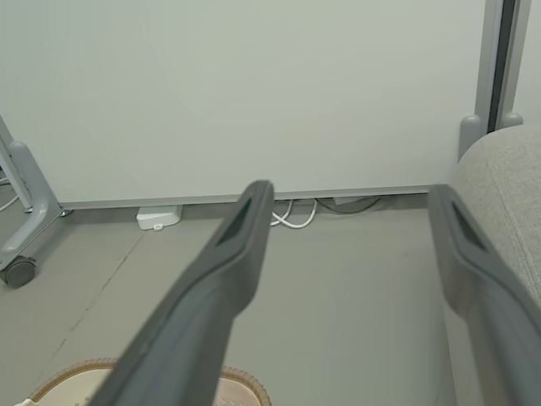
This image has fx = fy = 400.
(1) Report the point-to-point distance between the point at <499, 121> and the point at <452, 163>. Give it in inches. Answer in JSON.
Solution: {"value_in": 4.9}
(2) Say which is more distant from the camera: the point at <499, 121> or the point at <368, 233>. Answer in JSON.
Solution: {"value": "point at <368, 233>"}
(3) Checking: how far is the point at <503, 140> from my camera right now? Give it in inches. Answer in JSON.
Solution: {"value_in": 16.3}
(4) From the camera, how far is the point at <527, 167>? Give it in inches. Answer in JSON.
Solution: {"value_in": 13.8}
(5) The point at <141, 242> nearer to the lens than the point at <452, 163>? Answer in JSON.
Solution: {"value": false}
(6) Estimate the camera's range to the point at <159, 65>. Give it in inches. Answer in JSON.
Solution: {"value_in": 29.6}
